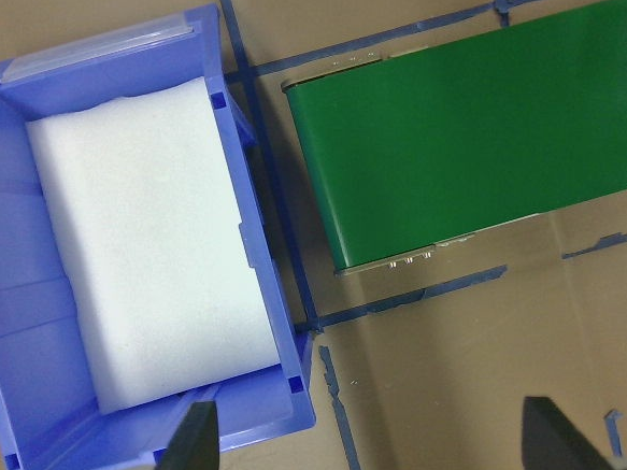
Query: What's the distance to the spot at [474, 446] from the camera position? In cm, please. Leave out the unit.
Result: 45.6
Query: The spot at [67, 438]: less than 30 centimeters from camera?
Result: no
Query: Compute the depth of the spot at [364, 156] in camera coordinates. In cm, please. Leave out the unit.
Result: 38.6
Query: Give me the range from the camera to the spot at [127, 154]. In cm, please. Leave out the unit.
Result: 43.0
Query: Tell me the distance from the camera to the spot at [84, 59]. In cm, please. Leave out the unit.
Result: 39.3
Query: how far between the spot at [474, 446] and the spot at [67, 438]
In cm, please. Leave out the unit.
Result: 34.5
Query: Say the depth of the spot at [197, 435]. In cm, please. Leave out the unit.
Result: 12.3
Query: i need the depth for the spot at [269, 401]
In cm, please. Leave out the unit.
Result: 36.6
